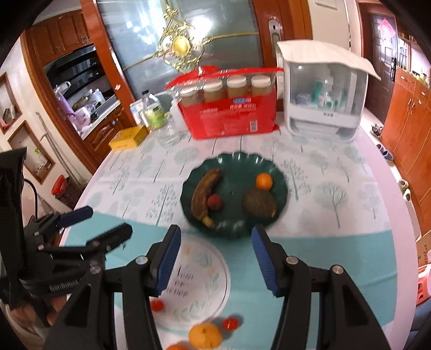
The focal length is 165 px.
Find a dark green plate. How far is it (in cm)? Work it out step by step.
Location: (280, 175)
Edge pixels: (184, 214), (283, 174)
Apparent span = sqrt((283 - 184)^2 + (214 - 174)^2) = 107 px
True span: about 23.7 cm
Depth = focal length * true span / apparent span = 165 * 23.7 / 107 = 36.5 cm
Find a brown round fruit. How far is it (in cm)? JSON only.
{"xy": [259, 203], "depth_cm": 29.0}
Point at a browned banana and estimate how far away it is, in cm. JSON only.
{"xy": [204, 191], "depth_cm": 35.9}
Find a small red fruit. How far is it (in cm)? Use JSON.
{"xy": [214, 202], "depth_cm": 33.9}
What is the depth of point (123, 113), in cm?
150.7
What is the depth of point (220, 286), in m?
0.258
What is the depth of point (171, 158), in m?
0.518
